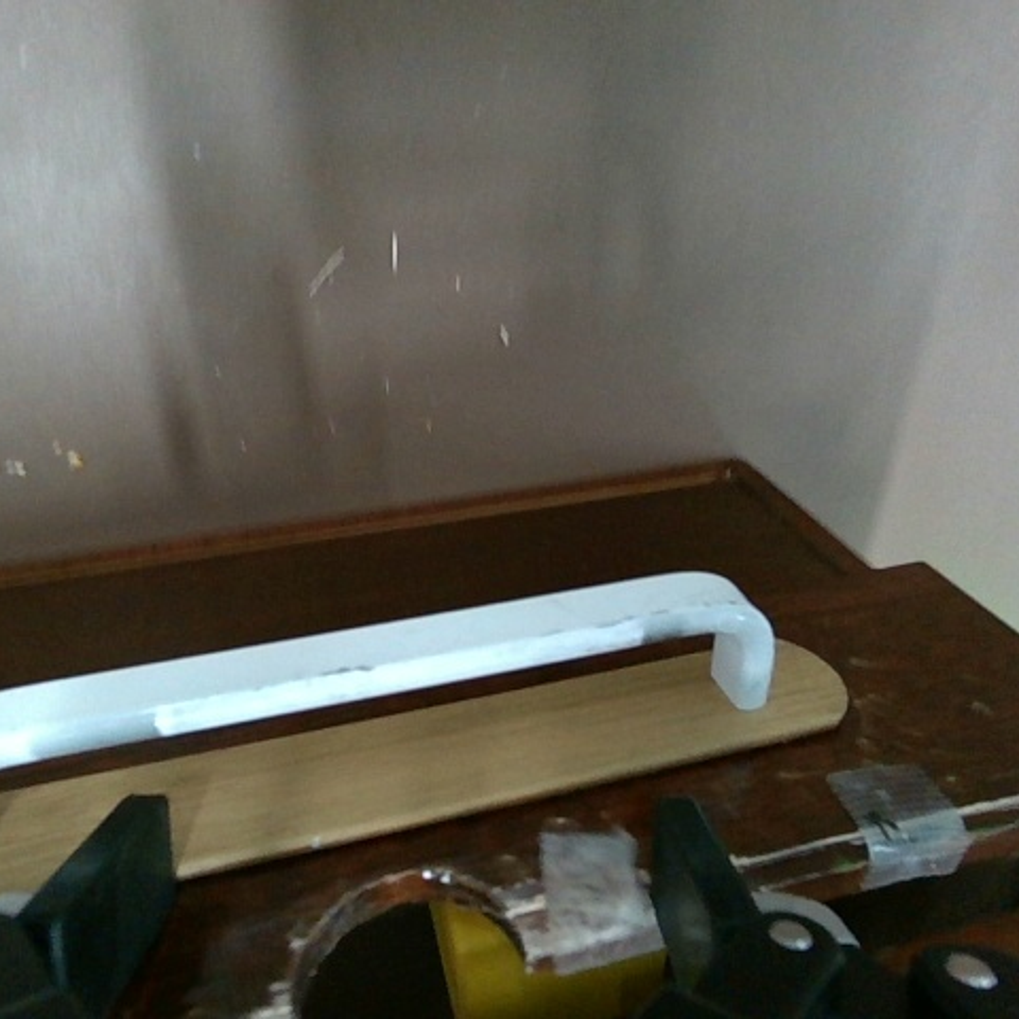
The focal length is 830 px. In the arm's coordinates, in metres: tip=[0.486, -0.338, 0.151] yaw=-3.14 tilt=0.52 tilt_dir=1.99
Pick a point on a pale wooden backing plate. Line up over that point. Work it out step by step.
Pale wooden backing plate: pixel (313, 790)
Going straight down, the gripper lands at: (411, 829)
Gap right in the image ≈ -0.019 m
Gap up in the image ≈ 0.004 m
Image right, in the arm's axes = (cos(yaw), sin(yaw)) = (cos(-3.14), sin(-3.14)) = (-1.000, -0.002)
Image up, in the arm's axes = (-sin(yaw), cos(yaw)) = (0.002, -1.000)
Move = gap right · image right + gap up · image up = -0.019 · (-1.000, -0.002) + 0.004 · (0.002, -1.000) = (0.019, -0.004) m
Target = tip + move = (0.486, -0.338) + (0.019, -0.004) = (0.505, -0.342) m
Distance to move = √(0.019² + (-0.004)²) = 0.019 m
Already lined up (within 0.02 m)? 0.019 < 0.02, so yes
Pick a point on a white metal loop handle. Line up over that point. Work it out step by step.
White metal loop handle: pixel (1, 731)
Going straight down, the gripper lands at: (411, 829)
Gap right in the image ≈ -0.069 m
Gap up in the image ≈ 0.035 m
Image right, in the arm's axes = (cos(yaw), sin(yaw)) = (cos(-3.14), sin(-3.14)) = (-1.000, -0.002)
Image up, in the arm's axes = (-sin(yaw), cos(yaw)) = (0.002, -1.000)
Move = gap right · image right + gap up · image up = -0.069 · (-1.000, -0.002) + 0.035 · (0.002, -1.000) = (0.069, -0.035) m
Target = tip + move = (0.486, -0.338) + (0.069, -0.035) = (0.555, -0.373) m
Distance to move = √(0.069² + (-0.035)²) = 0.077 m
Already lined up (within 0.02 m)? 0.077 ≥ 0.02, so no
